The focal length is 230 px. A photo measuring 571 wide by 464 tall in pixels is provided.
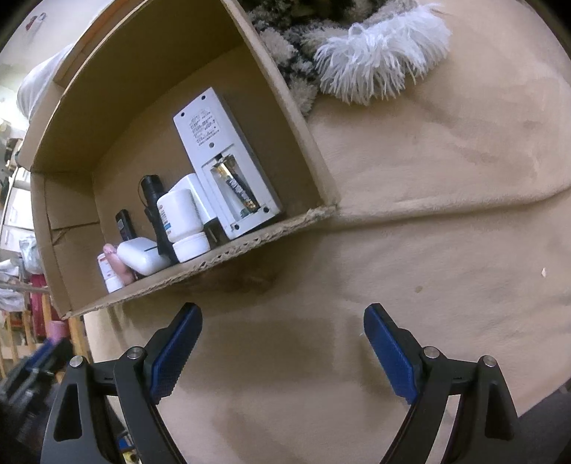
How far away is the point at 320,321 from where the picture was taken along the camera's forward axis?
5.57 inches

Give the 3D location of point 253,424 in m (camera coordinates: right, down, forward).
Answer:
(-0.027, 0.160, 0.138)

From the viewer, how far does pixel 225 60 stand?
0.162 m

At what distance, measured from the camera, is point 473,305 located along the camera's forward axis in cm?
10.5

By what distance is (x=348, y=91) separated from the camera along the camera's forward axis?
5.43 inches

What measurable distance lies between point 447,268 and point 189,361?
0.716 feet

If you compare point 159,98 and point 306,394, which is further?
point 159,98

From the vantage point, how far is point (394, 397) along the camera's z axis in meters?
0.112

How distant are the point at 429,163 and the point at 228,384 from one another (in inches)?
9.02

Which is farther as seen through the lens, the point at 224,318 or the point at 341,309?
the point at 224,318

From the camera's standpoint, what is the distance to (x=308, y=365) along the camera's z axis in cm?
13.7

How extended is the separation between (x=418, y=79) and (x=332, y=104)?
0.270 feet

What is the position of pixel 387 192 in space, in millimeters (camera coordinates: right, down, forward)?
(68, -26, 139)

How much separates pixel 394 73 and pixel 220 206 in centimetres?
15.6

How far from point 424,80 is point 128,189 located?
310 mm

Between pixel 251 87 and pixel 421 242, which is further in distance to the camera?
pixel 251 87

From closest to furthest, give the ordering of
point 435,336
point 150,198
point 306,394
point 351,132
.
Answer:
1. point 435,336
2. point 306,394
3. point 351,132
4. point 150,198

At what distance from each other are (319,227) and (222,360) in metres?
0.130

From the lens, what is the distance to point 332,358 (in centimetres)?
13.3

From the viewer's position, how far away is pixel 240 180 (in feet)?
0.503

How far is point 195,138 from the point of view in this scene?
156 mm

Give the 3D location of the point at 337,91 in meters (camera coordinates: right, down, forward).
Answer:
(0.038, -0.104, 0.142)

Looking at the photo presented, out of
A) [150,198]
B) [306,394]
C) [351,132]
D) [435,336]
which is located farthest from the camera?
[150,198]
